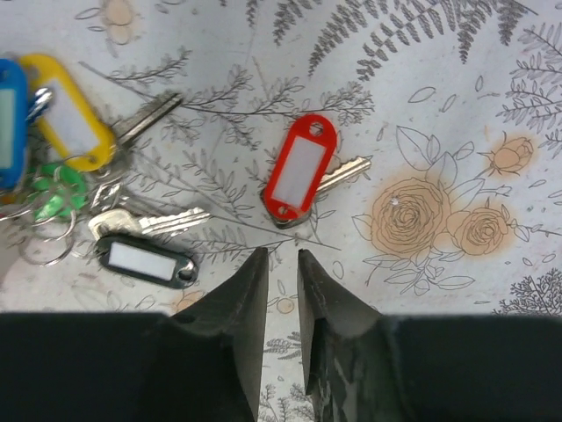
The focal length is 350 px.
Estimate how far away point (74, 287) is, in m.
0.167
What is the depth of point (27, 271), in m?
0.162
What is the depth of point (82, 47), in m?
0.134
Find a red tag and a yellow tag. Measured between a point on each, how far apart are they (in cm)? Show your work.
Red tag: at (305, 156), depth ≈ 15.4 cm
Yellow tag: at (71, 127), depth ≈ 13.9 cm
Difference in the image plane ≈ 9.7 cm
Depth difference = 15.4 - 13.9 = 1.5 cm
Straight-line distance = √(difference in the image plane² + depth difference²) = √(9.7² + 1.5²) = 9.8 cm
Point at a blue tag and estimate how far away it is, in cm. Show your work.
Pixel: (10, 132)
Edge pixels: (14, 61), (14, 186)
Size in pixels = 186 - 61 = 125 px
Physical size ≈ 4.6 cm
Distance from the camera = focal length · physical size / size in pixels = 350 · 4.6 / 125 = 12.9 cm
